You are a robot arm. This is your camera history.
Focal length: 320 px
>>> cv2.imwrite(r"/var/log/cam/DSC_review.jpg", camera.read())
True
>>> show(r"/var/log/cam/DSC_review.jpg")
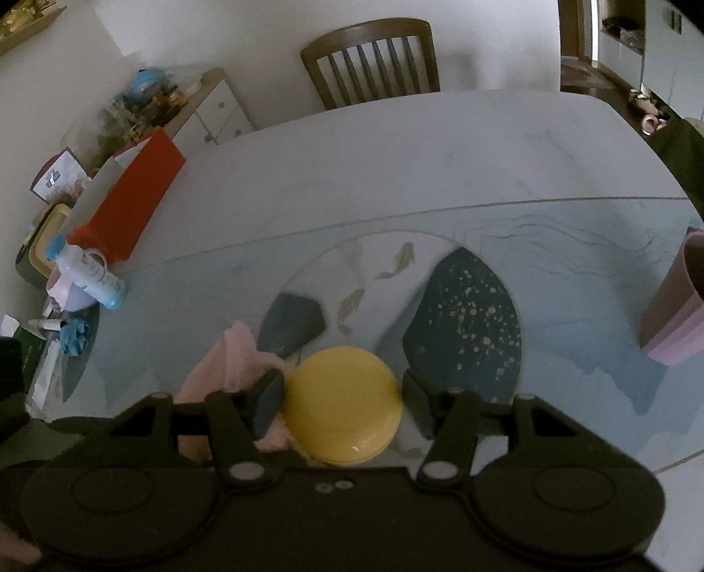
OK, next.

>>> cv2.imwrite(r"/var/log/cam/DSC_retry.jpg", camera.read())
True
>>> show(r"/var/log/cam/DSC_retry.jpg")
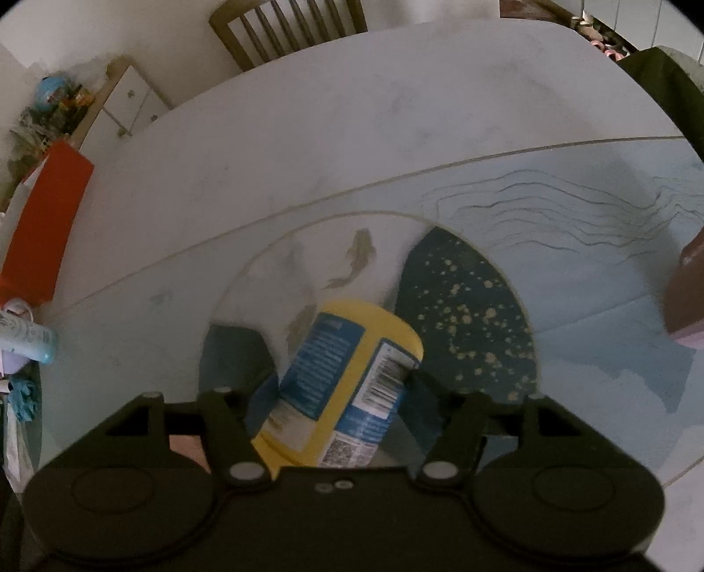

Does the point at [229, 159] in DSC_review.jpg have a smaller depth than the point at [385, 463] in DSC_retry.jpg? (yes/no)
No.
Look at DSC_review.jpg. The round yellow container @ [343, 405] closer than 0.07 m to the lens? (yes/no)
No.
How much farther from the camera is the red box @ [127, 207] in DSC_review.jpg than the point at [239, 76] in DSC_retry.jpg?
0.102 m.
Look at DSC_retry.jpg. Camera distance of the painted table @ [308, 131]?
0.293 m.
